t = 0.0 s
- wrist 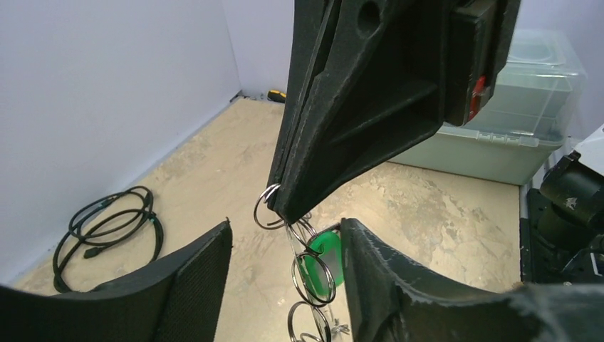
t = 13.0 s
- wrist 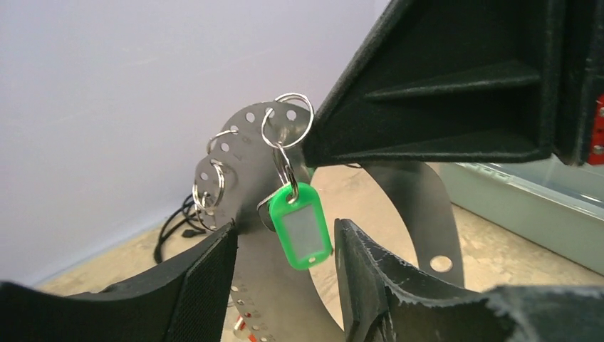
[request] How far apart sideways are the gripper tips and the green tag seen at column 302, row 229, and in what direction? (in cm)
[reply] 0.6cm right
